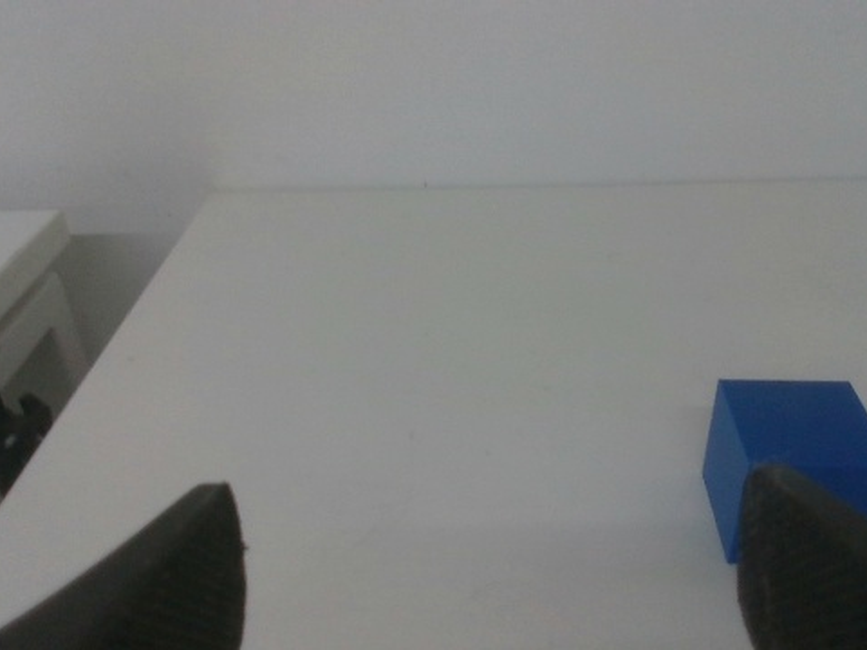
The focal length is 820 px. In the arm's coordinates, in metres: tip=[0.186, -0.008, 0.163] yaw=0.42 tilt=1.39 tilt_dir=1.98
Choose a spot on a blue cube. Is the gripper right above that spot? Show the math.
Blue cube: pixel (793, 423)
Going straight down, the gripper lands: below the image
Error right in the image: about 0.115 m
Error up in the image: about 0.151 m
Image right, in the arm's axes = (cos(yaw), sin(yaw)) = (cos(0.42), sin(0.42)) = (0.913, 0.408)
Image up, in the arm's axes = (-sin(yaw), cos(yaw)) = (-0.408, 0.913)
Move = error right * image right + error up * image up = 0.115 * (0.913, 0.408) + 0.151 * (-0.408, 0.913) = (0.043, 0.185) m
New position = tip + move = (0.186, -0.008) + (0.043, 0.185) = (0.229, 0.177) m
Length of the move = sqrt(0.043^2 + 0.185^2) = 0.190 m
Lined up (within 0.02 m)? 0.190 >= 0.02, so no
